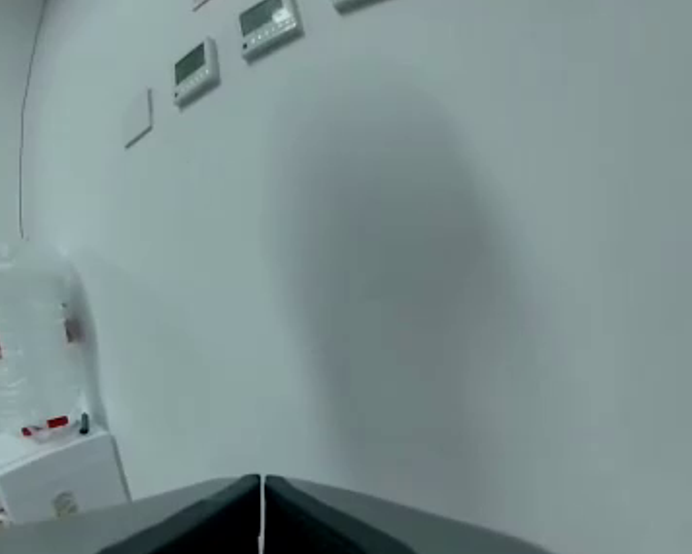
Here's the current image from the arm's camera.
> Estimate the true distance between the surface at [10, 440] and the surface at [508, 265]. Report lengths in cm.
It's about 93.4 cm.
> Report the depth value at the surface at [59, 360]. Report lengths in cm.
Approximately 42.2 cm.
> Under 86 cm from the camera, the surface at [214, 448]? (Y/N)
Y
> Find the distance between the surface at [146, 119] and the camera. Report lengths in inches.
16.5 in.
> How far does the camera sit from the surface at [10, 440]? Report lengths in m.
It's about 0.306 m away.
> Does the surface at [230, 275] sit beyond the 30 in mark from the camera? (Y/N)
N
